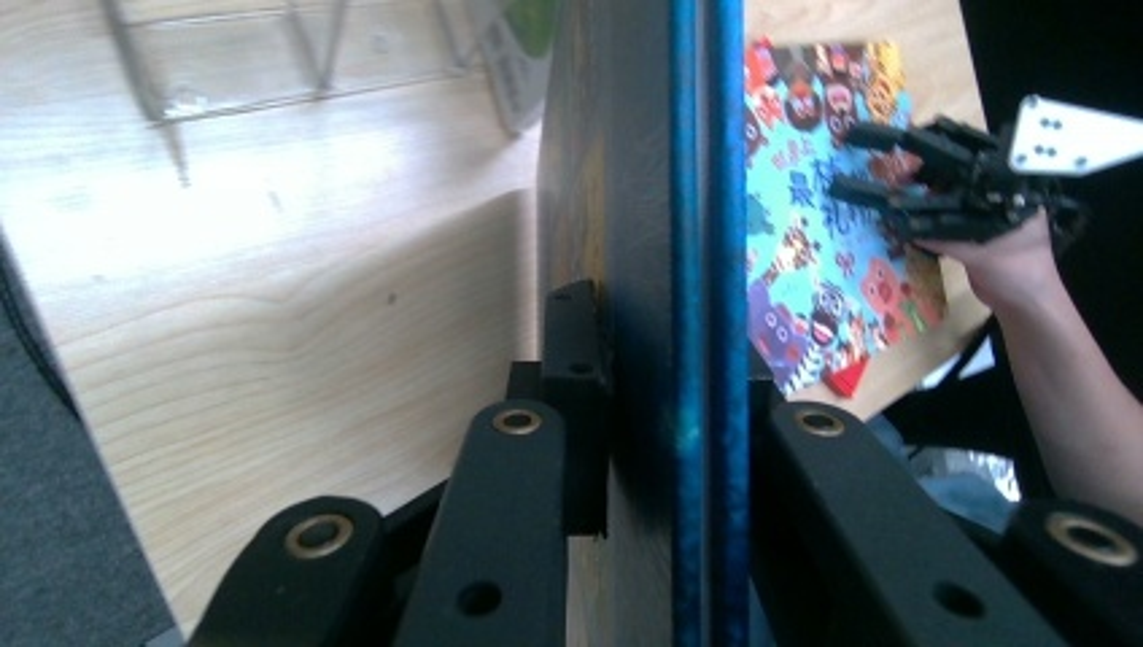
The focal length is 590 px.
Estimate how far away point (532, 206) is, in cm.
36.3
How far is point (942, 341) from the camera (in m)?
0.57
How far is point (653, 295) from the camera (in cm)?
7.2
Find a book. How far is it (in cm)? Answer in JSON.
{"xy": [842, 287], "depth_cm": 47.2}
